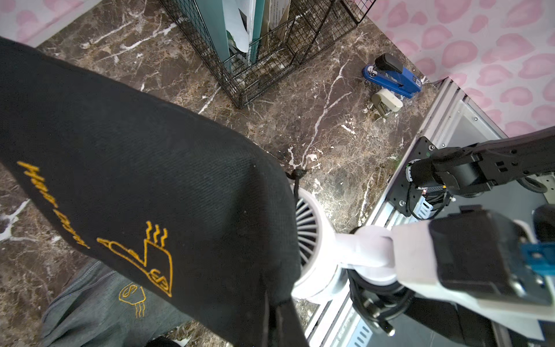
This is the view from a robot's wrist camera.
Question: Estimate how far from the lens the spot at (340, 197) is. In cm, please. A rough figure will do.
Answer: about 44cm

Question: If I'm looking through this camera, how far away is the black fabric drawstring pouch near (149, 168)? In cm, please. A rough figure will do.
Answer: about 10cm

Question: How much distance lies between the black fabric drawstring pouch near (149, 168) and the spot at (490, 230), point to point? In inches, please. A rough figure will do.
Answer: about 6in

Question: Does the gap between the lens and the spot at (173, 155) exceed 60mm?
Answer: yes

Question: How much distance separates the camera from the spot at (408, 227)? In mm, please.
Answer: about 106mm

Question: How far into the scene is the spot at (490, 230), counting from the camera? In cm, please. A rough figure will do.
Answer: about 8cm

